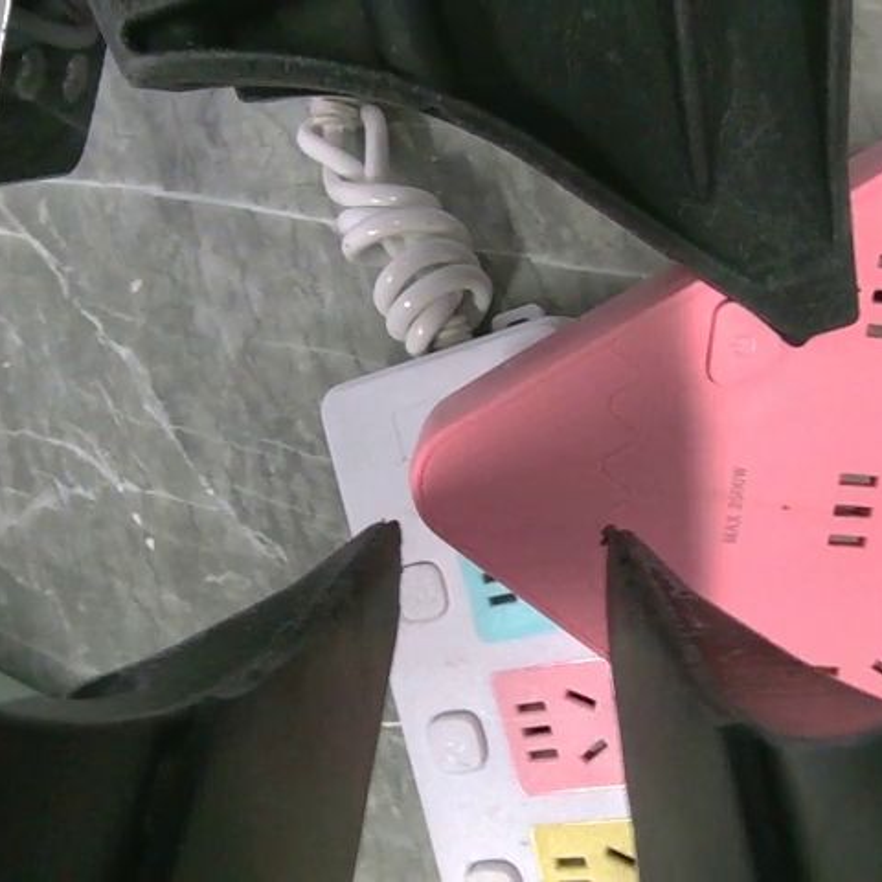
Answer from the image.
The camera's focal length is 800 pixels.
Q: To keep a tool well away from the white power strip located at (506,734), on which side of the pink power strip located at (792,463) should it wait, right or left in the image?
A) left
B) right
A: B
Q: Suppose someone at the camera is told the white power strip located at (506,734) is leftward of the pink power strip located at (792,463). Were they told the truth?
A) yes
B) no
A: A
